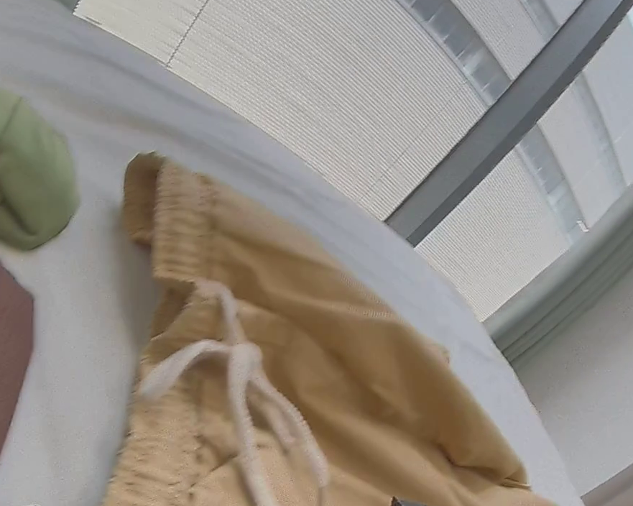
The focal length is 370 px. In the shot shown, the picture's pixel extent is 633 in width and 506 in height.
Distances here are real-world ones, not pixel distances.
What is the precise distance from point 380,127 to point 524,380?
4.954 ft

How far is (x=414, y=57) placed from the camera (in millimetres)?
1249

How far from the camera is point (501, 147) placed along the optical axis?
4.525ft

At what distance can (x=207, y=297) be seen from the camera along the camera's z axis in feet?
0.520

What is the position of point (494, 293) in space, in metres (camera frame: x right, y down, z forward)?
(0.861, 0.168, 1.793)

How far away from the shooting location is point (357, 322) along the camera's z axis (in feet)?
0.684

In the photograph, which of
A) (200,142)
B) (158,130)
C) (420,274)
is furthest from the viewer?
(420,274)

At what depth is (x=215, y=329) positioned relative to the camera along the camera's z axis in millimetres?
156

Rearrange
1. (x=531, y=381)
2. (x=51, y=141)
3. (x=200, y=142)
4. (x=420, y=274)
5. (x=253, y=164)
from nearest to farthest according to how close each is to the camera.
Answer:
(x=51, y=141), (x=200, y=142), (x=253, y=164), (x=420, y=274), (x=531, y=381)

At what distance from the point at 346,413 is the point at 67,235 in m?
0.191

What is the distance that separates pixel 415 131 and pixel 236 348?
1402 mm

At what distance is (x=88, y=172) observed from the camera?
23.9 centimetres

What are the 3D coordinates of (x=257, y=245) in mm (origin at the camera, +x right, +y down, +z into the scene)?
(-30, -4, 197)

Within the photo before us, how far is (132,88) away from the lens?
47.2 cm

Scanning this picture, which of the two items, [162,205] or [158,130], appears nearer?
[162,205]

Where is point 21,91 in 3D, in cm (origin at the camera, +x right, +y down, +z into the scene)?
(-24.0, -15.5, 25.1)

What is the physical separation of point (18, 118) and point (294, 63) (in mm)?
1120

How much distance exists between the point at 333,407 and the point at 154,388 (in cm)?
11.2

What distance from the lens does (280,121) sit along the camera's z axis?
123.5 cm

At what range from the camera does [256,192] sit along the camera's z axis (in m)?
0.465

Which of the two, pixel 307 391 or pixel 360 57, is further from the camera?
pixel 360 57

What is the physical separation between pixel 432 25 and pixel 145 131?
1191mm
